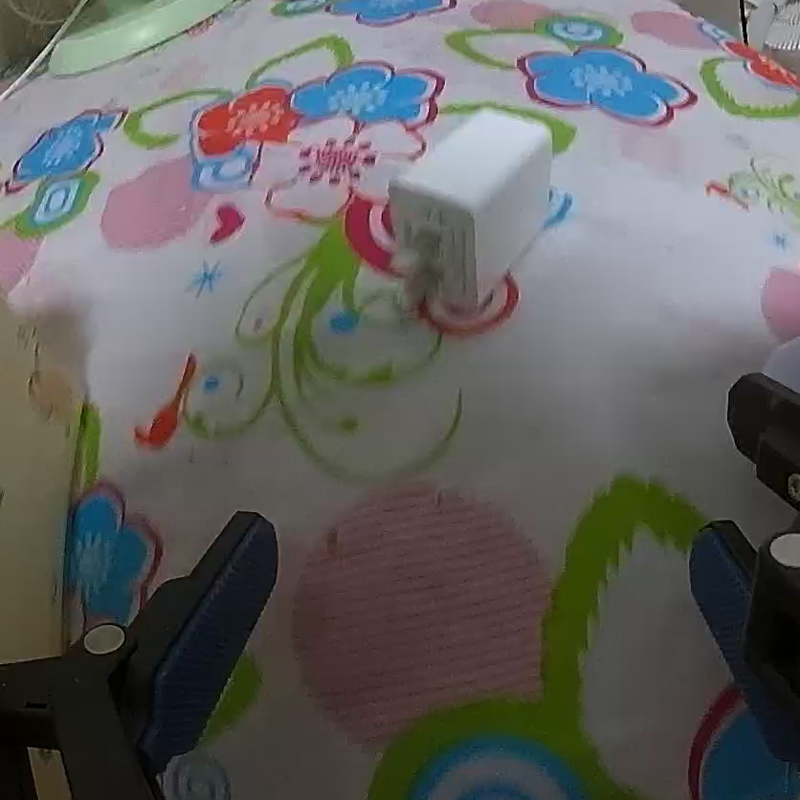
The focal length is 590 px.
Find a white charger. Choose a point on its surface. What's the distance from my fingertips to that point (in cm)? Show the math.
Where the fingertips would meet: at (479, 512), depth: about 13.1 cm
White charger: at (471, 217), depth: about 14.0 cm
Forward = object depth - fingertip depth = 14.0 - 13.1 = 0.9 cm
Right of the fingertips: about -0.2 cm
Down from the fingertips: about -6.9 cm
Total distance = sqrt(forward^2 + right^2 + down^2) = sqrt(0.9^2 + (-0.2)^2 + (-6.9)^2) = 7.0 cm
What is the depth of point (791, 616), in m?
0.056
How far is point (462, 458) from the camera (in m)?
0.140
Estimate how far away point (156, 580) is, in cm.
12.1
